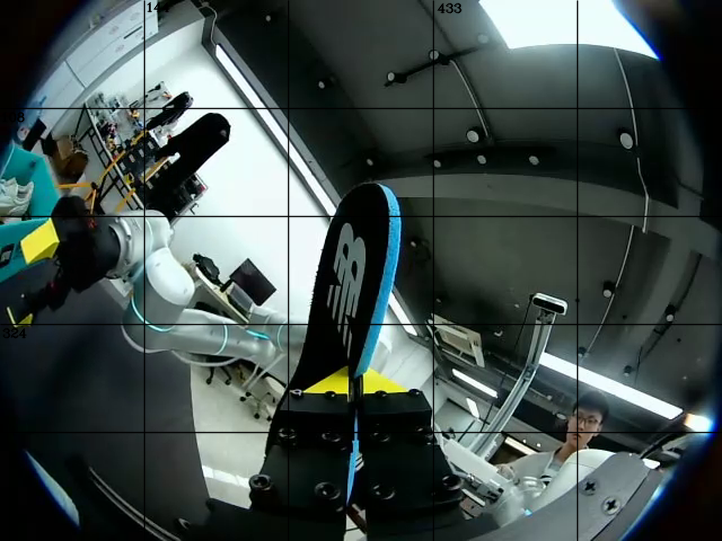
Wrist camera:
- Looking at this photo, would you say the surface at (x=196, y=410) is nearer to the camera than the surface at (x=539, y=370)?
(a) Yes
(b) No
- (a)
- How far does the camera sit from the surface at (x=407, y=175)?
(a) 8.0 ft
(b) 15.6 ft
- (a)
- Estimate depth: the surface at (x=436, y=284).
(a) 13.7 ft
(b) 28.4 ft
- (a)
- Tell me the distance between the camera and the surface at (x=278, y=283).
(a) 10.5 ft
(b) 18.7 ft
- (a)
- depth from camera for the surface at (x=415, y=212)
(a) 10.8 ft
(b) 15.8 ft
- (a)
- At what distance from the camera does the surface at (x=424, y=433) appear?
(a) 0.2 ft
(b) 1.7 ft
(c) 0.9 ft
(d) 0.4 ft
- (a)
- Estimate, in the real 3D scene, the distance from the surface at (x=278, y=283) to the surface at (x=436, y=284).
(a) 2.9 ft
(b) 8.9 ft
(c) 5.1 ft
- (b)
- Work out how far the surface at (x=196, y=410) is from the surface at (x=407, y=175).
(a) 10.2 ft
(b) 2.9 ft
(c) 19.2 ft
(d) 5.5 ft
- (a)
